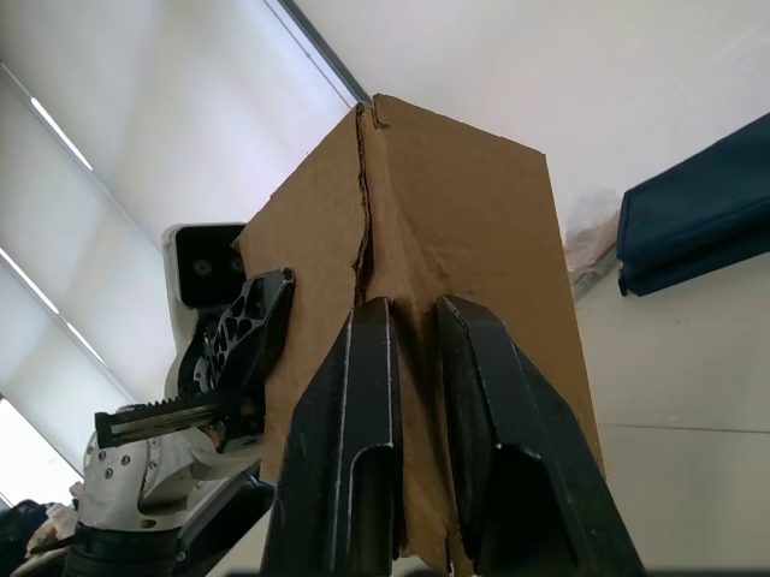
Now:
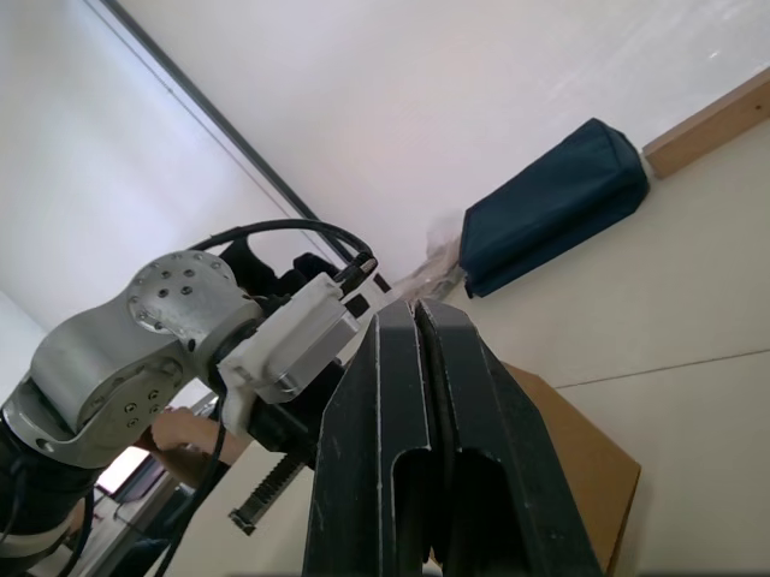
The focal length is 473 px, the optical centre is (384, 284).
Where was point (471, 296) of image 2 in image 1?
[624, 293]
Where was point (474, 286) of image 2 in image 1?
[631, 282]
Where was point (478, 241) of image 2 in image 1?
[643, 229]
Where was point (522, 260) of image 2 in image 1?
[701, 256]
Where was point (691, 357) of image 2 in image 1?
out of view
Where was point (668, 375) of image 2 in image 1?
out of view
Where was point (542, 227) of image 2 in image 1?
[736, 219]
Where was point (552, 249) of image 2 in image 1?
[746, 247]
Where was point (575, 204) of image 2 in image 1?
out of view
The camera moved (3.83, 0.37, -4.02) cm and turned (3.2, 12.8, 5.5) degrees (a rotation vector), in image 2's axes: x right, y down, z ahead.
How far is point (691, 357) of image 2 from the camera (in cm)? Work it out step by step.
In image 1: out of view, so can't triangulate
Depth ≈ 27.8 cm
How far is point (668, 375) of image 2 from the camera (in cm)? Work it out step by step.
In image 1: out of view, so can't triangulate
Depth ≈ 27.8 cm
